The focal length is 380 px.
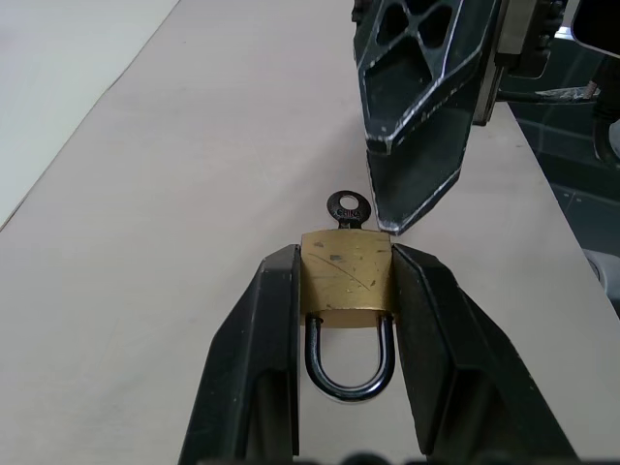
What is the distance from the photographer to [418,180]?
9.6 centimetres

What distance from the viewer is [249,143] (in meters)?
0.32

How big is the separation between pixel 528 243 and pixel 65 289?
296 millimetres

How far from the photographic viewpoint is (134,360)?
0.20m

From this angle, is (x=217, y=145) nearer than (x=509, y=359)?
No

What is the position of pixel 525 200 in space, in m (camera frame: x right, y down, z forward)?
(0.160, -0.025, 0.282)

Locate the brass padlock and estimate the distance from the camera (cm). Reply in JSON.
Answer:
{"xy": [347, 276], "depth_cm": 9.2}

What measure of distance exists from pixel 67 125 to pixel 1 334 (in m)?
0.20

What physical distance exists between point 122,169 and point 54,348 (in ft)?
0.48

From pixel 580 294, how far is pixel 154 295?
256 millimetres

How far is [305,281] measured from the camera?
0.09 m

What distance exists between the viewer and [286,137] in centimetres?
32.3

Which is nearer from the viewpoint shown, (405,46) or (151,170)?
(405,46)

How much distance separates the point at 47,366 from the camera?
196mm

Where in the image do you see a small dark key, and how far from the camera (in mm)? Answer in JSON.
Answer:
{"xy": [347, 208], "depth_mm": 109}

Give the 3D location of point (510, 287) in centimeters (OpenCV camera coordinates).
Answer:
(12.2, 3.3, 23.1)

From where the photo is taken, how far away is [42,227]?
0.844ft

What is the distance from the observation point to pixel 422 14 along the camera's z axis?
0.269ft
